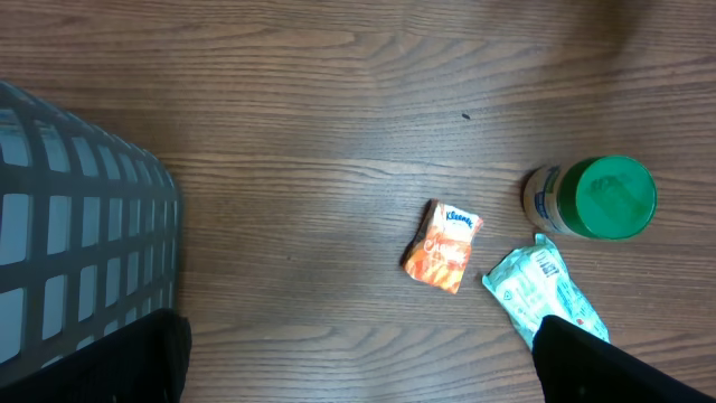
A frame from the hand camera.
**Question:** What lateral offset separates the grey basket at pixel (67, 224) from the gripper's fingertips (cm)?
**Answer:** Left: 13.9cm

**Question:** Looking down the gripper's axis, how far ahead of the tips is the grey basket at pixel (67, 224) (cm)?
**Answer:** 7.9cm

